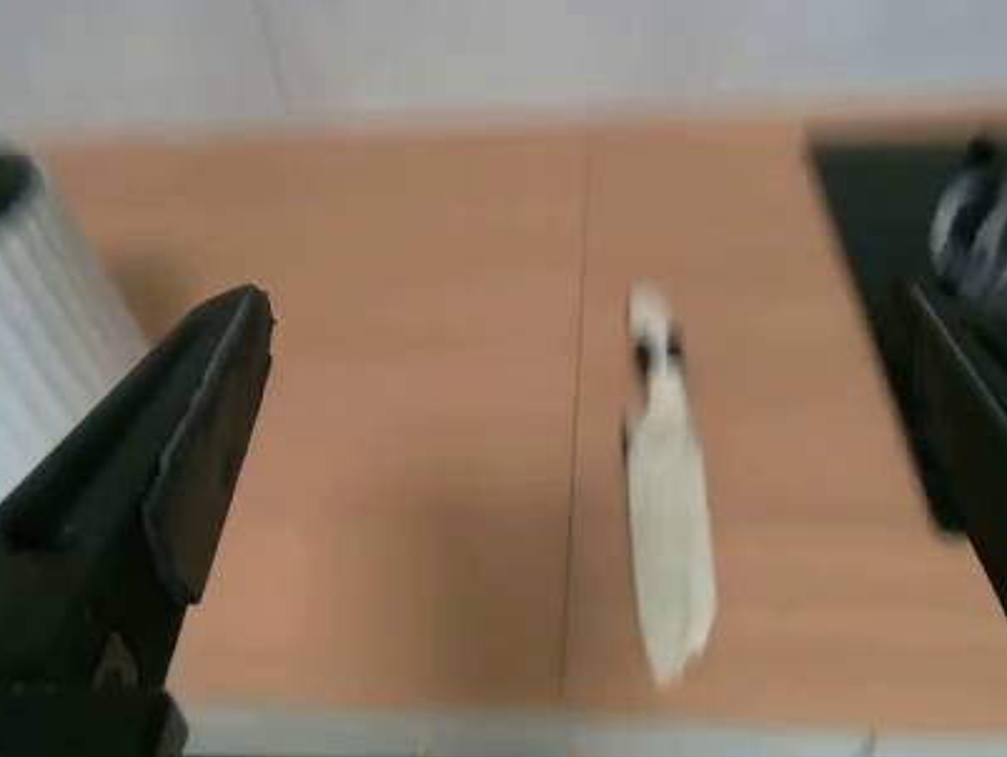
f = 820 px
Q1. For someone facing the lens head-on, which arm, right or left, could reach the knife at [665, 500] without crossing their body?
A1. left

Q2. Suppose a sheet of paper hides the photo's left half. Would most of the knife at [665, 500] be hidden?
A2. no

